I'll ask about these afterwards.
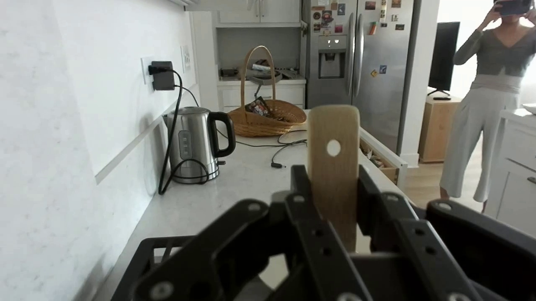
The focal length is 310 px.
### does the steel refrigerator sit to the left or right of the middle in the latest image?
right

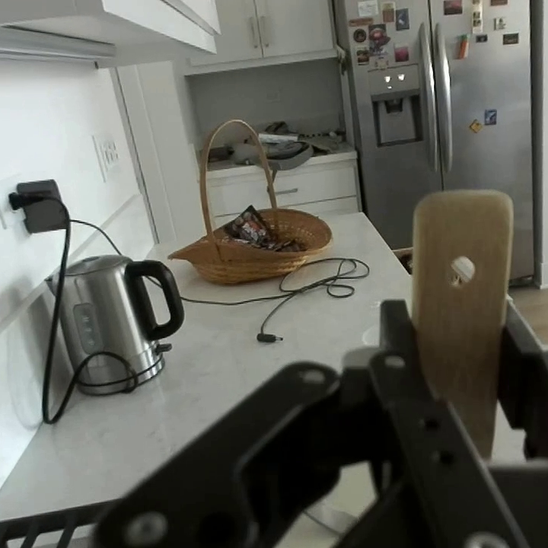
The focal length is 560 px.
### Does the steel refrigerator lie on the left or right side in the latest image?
right

